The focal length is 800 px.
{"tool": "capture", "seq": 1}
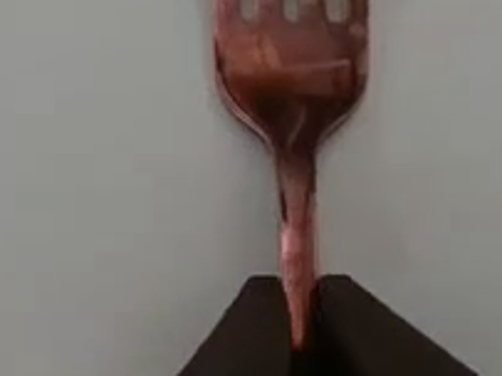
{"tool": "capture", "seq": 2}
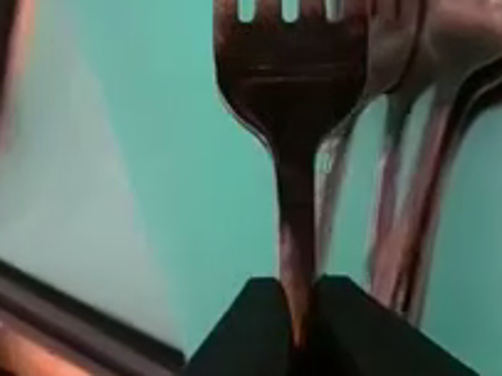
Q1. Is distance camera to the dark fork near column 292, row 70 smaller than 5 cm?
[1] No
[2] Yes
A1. 1

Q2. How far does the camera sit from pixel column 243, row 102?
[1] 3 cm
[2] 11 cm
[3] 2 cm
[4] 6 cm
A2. 2

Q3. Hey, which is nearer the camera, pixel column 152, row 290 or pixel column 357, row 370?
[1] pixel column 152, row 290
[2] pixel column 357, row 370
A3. 2

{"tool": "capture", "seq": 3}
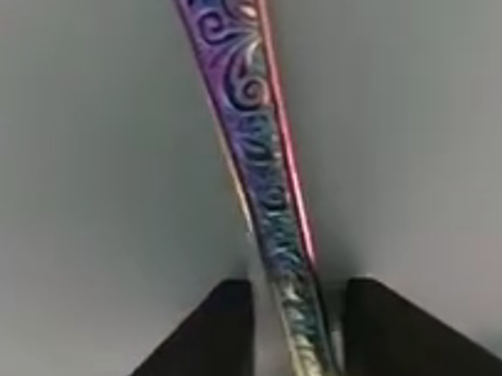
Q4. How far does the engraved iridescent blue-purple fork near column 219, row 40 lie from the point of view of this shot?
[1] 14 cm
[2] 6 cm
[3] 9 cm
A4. 3

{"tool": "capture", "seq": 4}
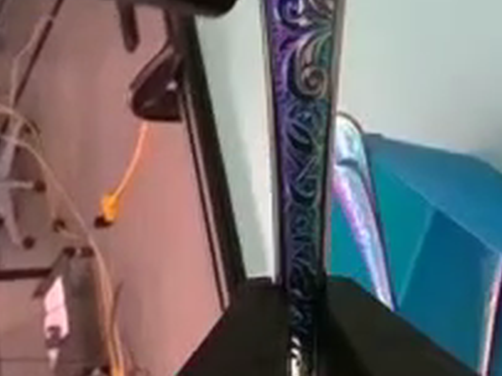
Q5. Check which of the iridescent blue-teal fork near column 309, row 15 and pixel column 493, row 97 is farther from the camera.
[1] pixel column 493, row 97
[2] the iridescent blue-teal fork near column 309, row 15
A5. 1

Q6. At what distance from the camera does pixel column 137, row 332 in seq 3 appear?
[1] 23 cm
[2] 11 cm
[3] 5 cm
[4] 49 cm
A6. 2

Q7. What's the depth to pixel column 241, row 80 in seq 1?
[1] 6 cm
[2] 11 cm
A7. 2

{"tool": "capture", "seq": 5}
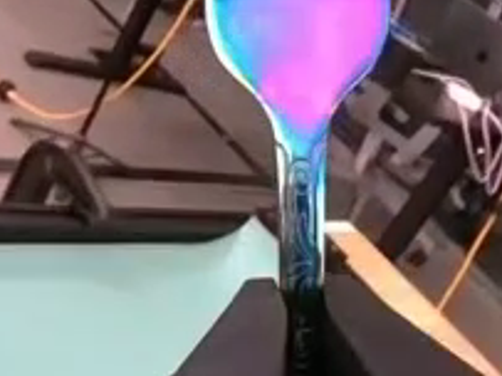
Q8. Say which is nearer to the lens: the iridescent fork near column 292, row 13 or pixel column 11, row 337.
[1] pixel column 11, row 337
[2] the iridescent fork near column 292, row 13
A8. 2

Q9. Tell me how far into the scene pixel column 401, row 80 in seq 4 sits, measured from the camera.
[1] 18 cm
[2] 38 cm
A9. 2

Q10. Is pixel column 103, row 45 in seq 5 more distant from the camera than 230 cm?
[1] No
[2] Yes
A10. 2

